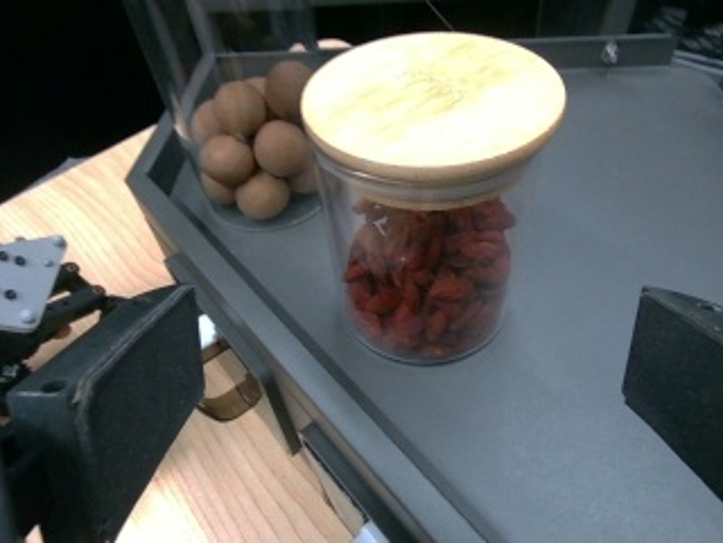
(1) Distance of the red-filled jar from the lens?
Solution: 125 mm
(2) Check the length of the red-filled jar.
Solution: 101 mm
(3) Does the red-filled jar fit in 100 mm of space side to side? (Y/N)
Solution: Y
